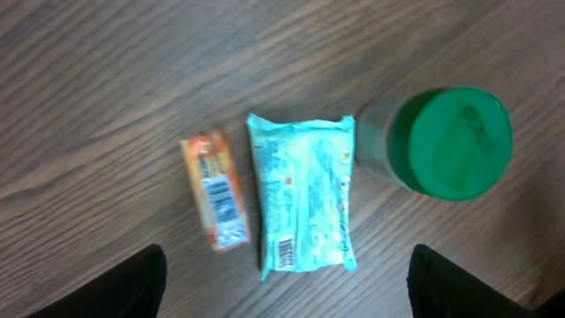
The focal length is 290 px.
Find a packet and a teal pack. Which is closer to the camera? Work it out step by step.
Packet: pixel (208, 160), depth ≈ 16.9 cm
Teal pack: pixel (303, 150), depth ≈ 20.6 cm
Compare the depths: 16.9 < 20.6
Answer: packet
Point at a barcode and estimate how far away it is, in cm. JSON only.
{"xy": [285, 244], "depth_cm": 22.1}
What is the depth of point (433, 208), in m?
0.26
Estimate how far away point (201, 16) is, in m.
0.21
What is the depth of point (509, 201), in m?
0.27
